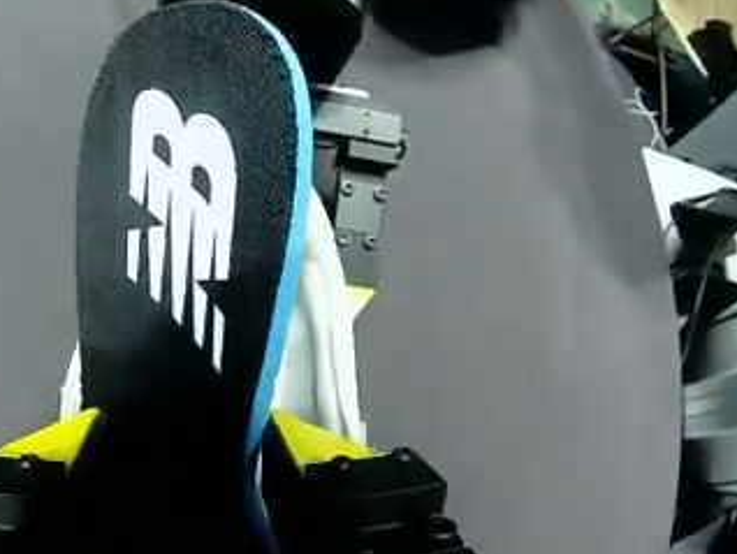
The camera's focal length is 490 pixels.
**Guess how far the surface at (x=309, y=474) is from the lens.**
3 inches

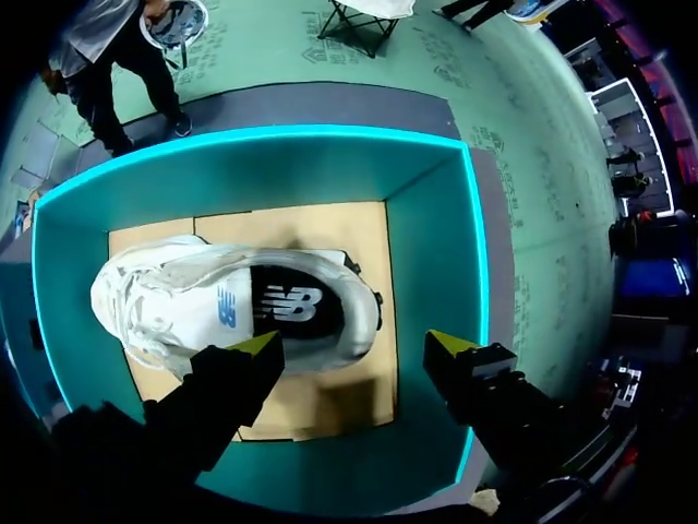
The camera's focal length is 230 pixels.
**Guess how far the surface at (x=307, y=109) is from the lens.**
40 inches

